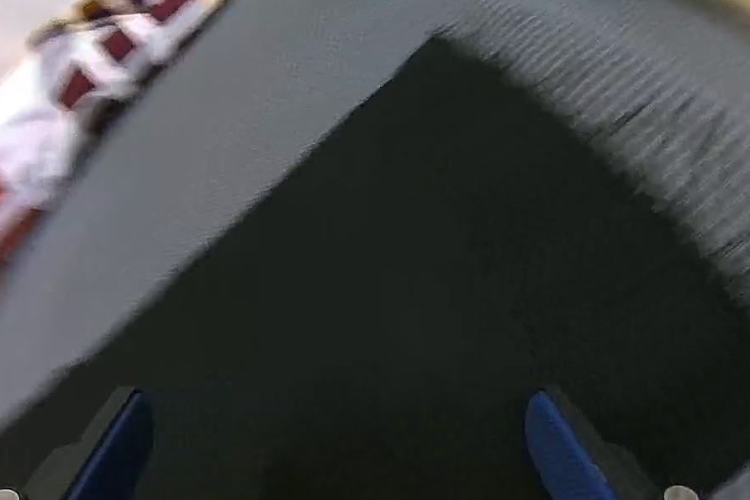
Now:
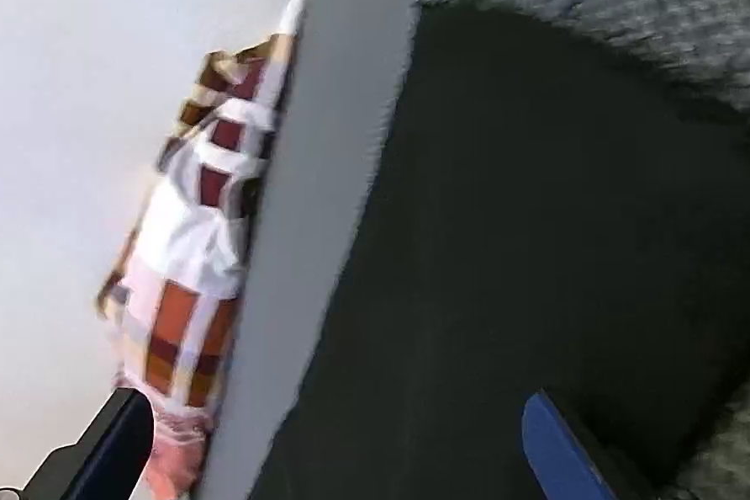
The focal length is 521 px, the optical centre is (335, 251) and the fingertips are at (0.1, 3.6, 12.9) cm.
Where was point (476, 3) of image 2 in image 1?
[496, 70]
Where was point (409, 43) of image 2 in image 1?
[403, 59]
